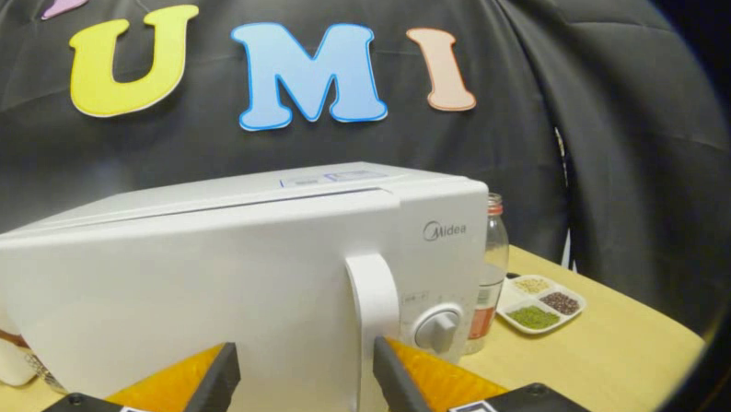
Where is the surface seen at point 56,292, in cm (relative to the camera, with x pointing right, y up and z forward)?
(-20.5, -6.8, 10.6)

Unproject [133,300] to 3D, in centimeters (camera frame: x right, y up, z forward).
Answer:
(-13.6, -6.6, 12.7)

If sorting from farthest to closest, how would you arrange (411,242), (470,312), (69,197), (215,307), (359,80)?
(359,80) > (69,197) > (470,312) > (411,242) > (215,307)

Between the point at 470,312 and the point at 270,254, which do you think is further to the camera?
the point at 470,312

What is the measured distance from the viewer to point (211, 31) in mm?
523

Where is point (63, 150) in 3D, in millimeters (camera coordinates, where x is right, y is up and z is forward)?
(-647, 153, 374)

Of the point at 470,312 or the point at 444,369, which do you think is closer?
the point at 444,369

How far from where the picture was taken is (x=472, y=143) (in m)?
0.812

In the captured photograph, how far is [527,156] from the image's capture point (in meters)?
0.872

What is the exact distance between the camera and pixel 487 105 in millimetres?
822

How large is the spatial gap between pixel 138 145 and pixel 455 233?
24.90 inches

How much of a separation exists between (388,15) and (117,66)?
0.750m

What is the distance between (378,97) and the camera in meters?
0.711

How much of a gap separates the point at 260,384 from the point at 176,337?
0.235ft

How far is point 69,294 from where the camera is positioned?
0.110 m

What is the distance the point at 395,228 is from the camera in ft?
0.551

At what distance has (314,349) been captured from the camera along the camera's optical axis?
167mm

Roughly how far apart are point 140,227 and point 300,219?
0.091 m

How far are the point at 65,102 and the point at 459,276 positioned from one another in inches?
32.25

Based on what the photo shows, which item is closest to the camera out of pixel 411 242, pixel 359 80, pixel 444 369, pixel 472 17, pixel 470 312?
pixel 444 369

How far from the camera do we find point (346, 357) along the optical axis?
175 millimetres

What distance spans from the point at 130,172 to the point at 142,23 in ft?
1.489

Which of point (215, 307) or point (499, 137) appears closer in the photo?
point (215, 307)
